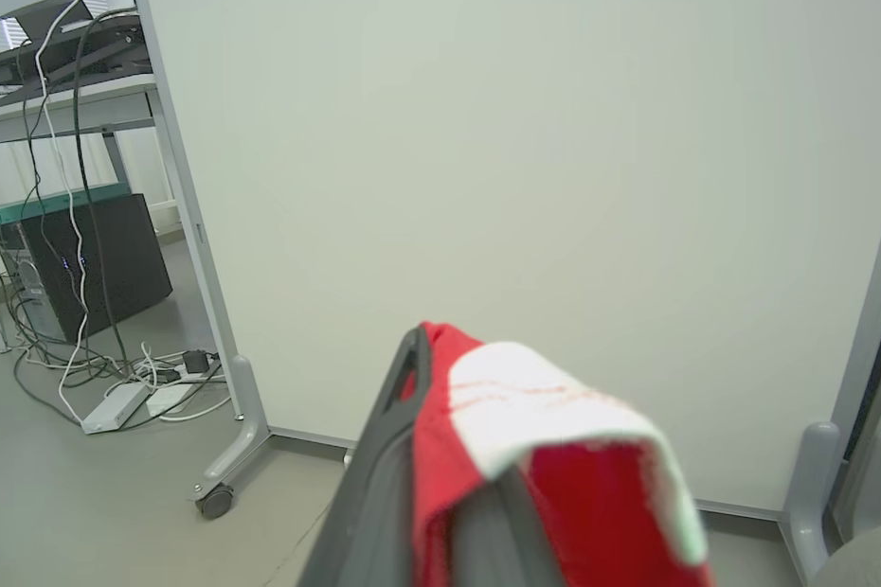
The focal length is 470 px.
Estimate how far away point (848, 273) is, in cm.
51.3
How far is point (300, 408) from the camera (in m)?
0.910
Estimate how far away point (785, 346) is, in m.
0.567
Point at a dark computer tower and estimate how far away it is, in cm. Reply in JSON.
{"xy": [38, 240], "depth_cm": 141.7}
